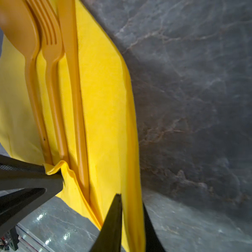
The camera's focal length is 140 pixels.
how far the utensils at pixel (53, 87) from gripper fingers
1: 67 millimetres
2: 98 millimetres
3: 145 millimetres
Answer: 2
